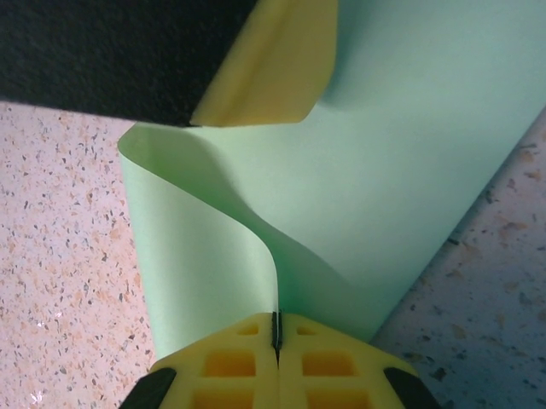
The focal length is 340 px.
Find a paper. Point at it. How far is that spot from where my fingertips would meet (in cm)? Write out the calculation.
Where the fingertips would meet: at (279, 331), depth ≈ 9.3 cm
Paper: at (334, 206), depth ≈ 8.8 cm
Ahead = object depth - fingertip depth = 8.8 - 9.3 = -0.5 cm
Right of the fingertips ≈ 1.5 cm
Down from the fingertips ≈ -3.5 cm
Straight-line distance = √(ahead² + right² + down²) = √((-0.5)² + 1.5² + (-3.5)²) = 3.8 cm
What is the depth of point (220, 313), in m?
0.105
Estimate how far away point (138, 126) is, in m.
0.117
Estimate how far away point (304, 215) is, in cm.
9.2
